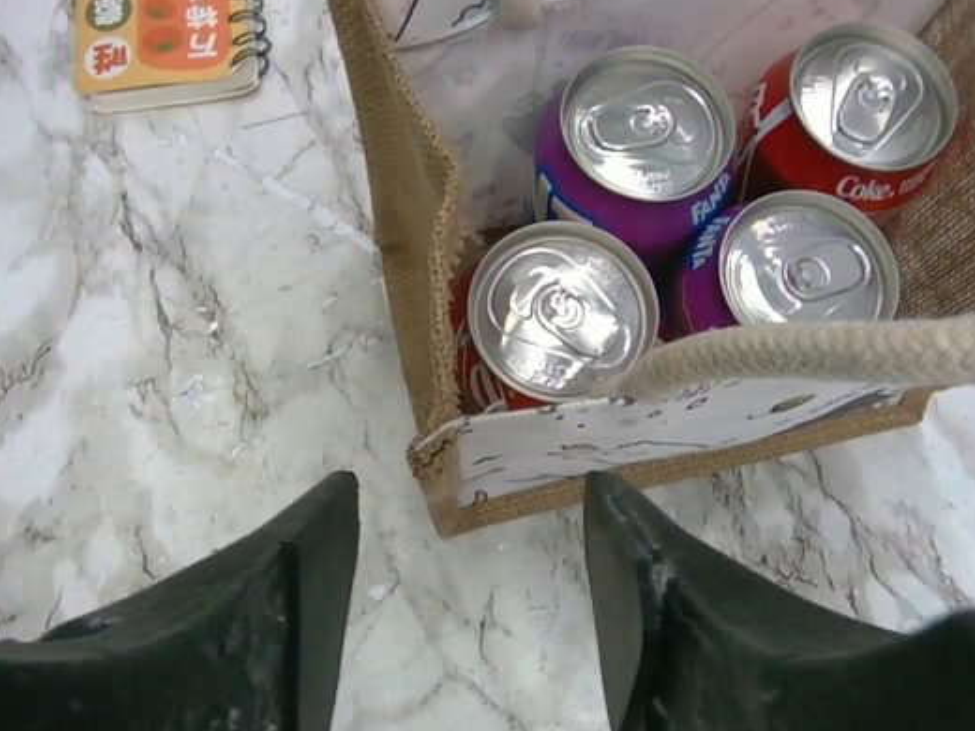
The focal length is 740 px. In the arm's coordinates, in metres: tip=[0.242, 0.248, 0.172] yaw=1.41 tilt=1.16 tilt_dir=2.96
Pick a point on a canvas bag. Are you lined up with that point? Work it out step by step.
Canvas bag: at (713, 400)
Where the gripper would land, going straight down: (457, 544)
Offset right in the image ≈ 0.056 m
Offset up in the image ≈ 0.022 m
Image right, in the arm's axes = (cos(yaw), sin(yaw)) = (cos(1.41), sin(1.41)) = (0.160, 0.987)
Image up, in the arm's axes = (-sin(yaw), cos(yaw)) = (-0.987, 0.160)
Move = offset right × image right + offset up × image up = 0.056 × (0.160, 0.987) + 0.022 × (-0.987, 0.160) = (-0.013, 0.059) m
New position = tip + move = (0.242, 0.248) + (-0.013, 0.059) = (0.229, 0.307) m
Distance to move = √((-0.013)² + 0.059²) = 0.060 m
Lined up (within 0.02 m)? 0.060 ≥ 0.02, so no
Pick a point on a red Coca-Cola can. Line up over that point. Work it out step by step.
Red Coca-Cola can: at (850, 119)
Where the gripper would land, going straight down: (457, 544)
Offset right in the image ≈ 0.118 m
Offset up in the image ≈ 0.120 m
Image right, in the arm's axes = (cos(yaw), sin(yaw)) = (cos(1.41), sin(1.41)) = (0.160, 0.987)
Image up, in the arm's axes = (-sin(yaw), cos(yaw)) = (-0.987, 0.160)
Move = offset right × image right + offset up × image up = 0.118 × (0.160, 0.987) + 0.120 × (-0.987, 0.160) = (-0.100, 0.136) m
New position = tip + move = (0.242, 0.248) + (-0.100, 0.136) = (0.142, 0.384) m
Distance to move = √((-0.100)² + 0.136²) = 0.169 m
Already lined up (within 0.02 m)? 0.169 ≥ 0.02, so no
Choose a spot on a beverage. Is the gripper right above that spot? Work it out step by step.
Beverage: at (795, 253)
Where the gripper would land, going straight down: (457, 544)
Offset right in the image ≈ 0.095 m
Offset up in the image ≈ 0.075 m
Image right, in the arm's axes = (cos(yaw), sin(yaw)) = (cos(1.41), sin(1.41)) = (0.160, 0.987)
Image up, in the arm's axes = (-sin(yaw), cos(yaw)) = (-0.987, 0.160)
Move = offset right × image right + offset up × image up = 0.095 × (0.160, 0.987) + 0.075 × (-0.987, 0.160) = (-0.059, 0.106) m
New position = tip + move = (0.242, 0.248) + (-0.059, 0.106) = (0.183, 0.354) m
Distance to move = √((-0.059)² + 0.106²) = 0.121 m
Lined up (within 0.02 m)? 0.121 ≥ 0.02, so no
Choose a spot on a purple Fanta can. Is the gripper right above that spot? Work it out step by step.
Purple Fanta can: at (638, 137)
Where the gripper would land, going straight down: (457, 544)
Offset right in the image ≈ 0.051 m
Offset up in the image ≈ 0.112 m
Image right, in the arm's axes = (cos(yaw), sin(yaw)) = (cos(1.41), sin(1.41)) = (0.160, 0.987)
Image up, in the arm's axes = (-sin(yaw), cos(yaw)) = (-0.987, 0.160)
Move = offset right × image right + offset up × image up = 0.051 × (0.160, 0.987) + 0.112 × (-0.987, 0.160) = (-0.102, 0.068) m
New position = tip + move = (0.242, 0.248) + (-0.102, 0.068) = (0.140, 0.316) m
Distance to move = √((-0.102)² + 0.068²) = 0.123 m
Lined up (within 0.02 m)? 0.123 ≥ 0.02, so no
